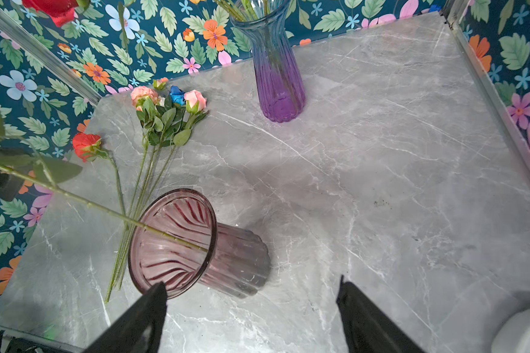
What is the fingertip distance to the purple vase at x=279, y=82? Use cm. A rough figure will do. Just the number.

38

